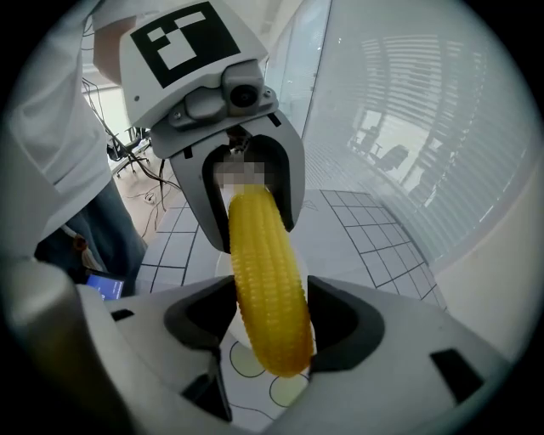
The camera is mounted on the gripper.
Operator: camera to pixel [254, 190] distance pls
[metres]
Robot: Somewhere near 0.118 m.
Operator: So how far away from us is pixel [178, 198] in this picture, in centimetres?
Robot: Maybe 26.5 cm.
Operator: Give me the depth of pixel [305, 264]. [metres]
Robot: 0.190 m or so.
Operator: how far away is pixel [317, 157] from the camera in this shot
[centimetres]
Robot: It's roughly 74.8 cm from the lens.
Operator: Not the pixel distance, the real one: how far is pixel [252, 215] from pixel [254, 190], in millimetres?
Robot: About 28 mm.
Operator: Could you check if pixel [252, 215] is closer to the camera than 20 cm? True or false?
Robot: true
